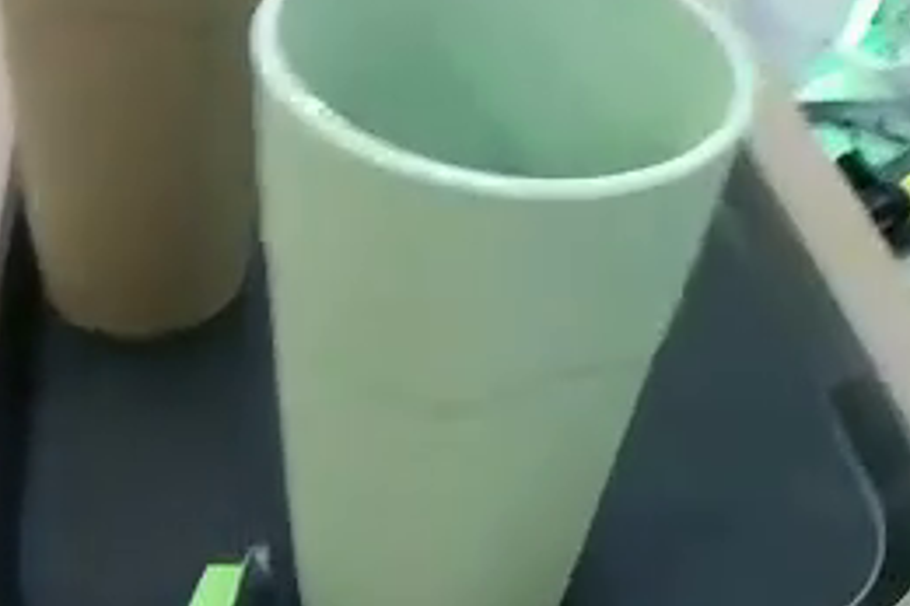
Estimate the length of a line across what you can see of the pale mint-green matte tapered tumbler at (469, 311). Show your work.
Real span ≈ 7.0 cm
Edges: (274, 311), (673, 311)
Span in the image = 673 − 274 = 399 px
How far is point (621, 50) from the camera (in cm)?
24.8
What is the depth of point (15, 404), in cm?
30.9
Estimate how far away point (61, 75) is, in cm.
28.3
